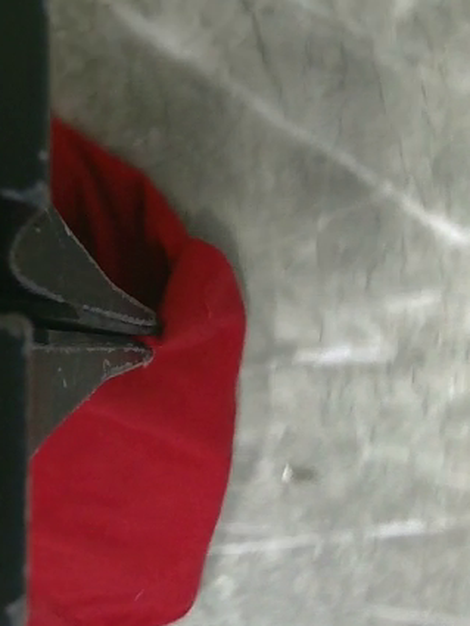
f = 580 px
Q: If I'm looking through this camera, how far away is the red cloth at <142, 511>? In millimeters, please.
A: 231
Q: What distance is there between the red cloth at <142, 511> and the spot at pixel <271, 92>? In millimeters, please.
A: 166
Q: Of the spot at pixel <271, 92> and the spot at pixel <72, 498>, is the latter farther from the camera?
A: yep
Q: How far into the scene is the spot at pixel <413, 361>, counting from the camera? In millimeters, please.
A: 193
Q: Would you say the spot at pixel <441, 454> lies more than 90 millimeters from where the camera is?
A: yep
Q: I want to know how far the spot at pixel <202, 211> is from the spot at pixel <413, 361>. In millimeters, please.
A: 86
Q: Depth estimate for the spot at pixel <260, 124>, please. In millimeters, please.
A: 152
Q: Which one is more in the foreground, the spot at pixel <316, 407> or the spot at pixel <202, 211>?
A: spot at pixel <202, 211>
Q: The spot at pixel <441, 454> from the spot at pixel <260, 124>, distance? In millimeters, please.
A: 140
